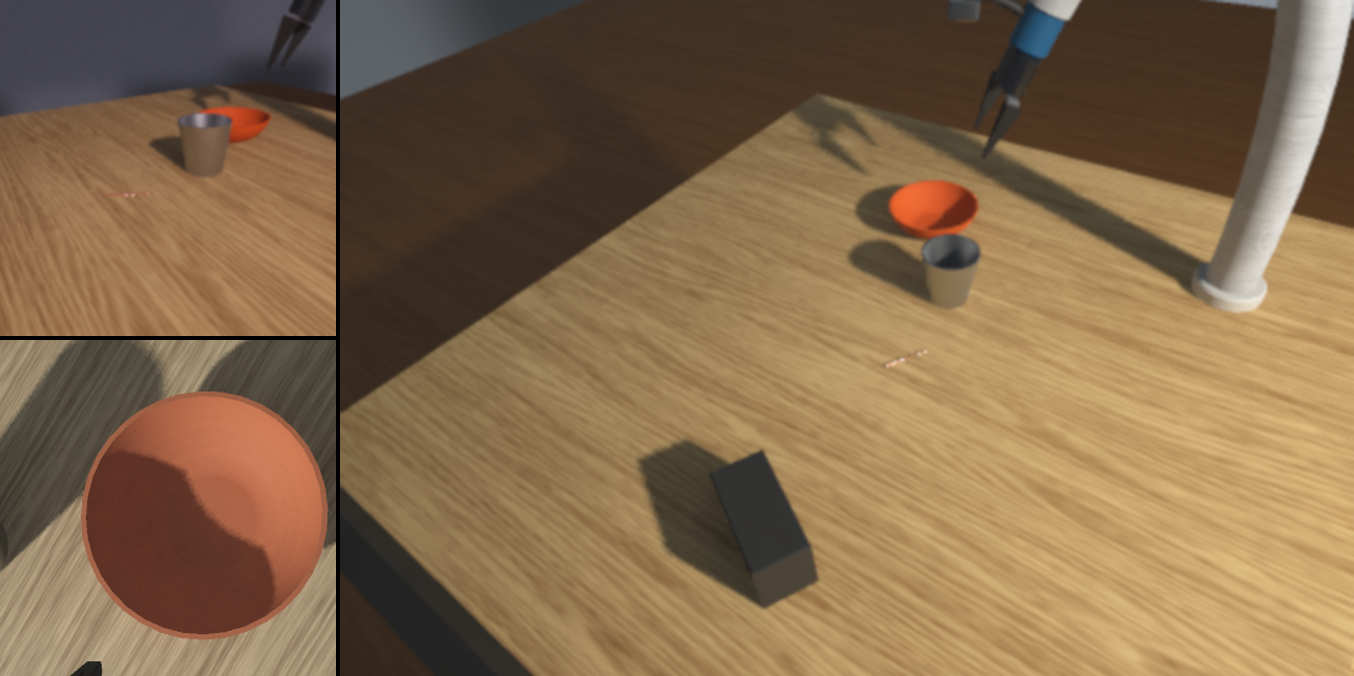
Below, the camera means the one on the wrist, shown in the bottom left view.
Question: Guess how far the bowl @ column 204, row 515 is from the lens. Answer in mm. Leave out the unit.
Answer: 306

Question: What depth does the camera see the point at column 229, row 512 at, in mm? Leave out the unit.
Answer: 302

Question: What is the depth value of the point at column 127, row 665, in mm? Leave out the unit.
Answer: 311

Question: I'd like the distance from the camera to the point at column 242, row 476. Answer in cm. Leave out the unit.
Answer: 30.3

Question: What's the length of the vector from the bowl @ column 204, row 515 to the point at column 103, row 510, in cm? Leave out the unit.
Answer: 6.3

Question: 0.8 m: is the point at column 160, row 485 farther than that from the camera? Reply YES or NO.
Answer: NO

